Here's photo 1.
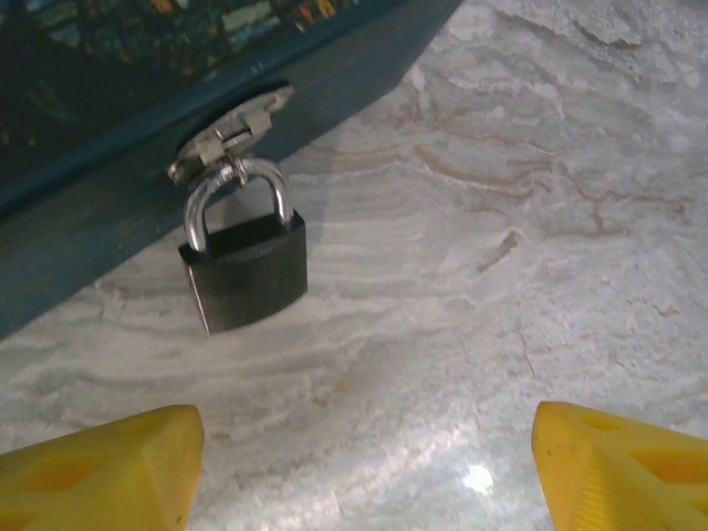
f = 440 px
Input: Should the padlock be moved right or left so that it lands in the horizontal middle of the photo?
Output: Right.
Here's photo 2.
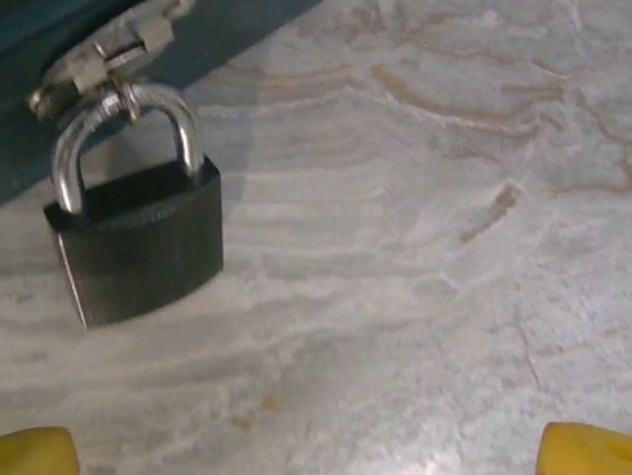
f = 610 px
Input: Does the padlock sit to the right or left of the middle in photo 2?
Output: Left.
